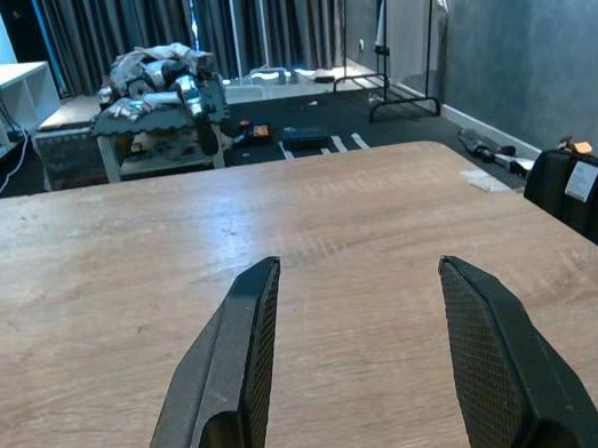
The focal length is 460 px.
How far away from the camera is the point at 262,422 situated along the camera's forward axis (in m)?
0.081

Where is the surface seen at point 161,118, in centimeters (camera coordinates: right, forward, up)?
(-49.2, 166.0, 38.1)

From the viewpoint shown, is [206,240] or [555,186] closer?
[206,240]

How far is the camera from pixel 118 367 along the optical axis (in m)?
0.275

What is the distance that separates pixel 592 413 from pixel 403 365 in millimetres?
203

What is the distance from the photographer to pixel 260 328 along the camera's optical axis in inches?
3.15

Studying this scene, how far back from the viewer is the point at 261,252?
37.6cm

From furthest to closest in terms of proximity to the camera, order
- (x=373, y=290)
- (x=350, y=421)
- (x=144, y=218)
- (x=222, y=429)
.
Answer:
(x=144, y=218)
(x=373, y=290)
(x=350, y=421)
(x=222, y=429)

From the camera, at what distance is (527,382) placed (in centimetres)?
6.8

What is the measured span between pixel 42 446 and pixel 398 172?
1.292 ft

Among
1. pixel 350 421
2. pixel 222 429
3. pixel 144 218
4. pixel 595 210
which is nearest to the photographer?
pixel 222 429

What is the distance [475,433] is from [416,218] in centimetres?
33.5

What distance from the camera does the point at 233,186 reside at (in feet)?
1.616

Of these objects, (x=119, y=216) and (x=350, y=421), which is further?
(x=119, y=216)

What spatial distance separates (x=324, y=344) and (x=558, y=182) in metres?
1.115

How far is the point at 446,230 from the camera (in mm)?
386

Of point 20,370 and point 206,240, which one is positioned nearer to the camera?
point 20,370

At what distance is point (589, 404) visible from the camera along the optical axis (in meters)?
0.066

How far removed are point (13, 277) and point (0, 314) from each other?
0.050 metres

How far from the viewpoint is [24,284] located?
0.359 metres

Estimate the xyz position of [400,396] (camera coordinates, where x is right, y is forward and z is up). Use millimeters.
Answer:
(53, 241, -89)

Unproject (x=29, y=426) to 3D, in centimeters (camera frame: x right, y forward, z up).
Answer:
(-13.8, 24.2, -10.4)
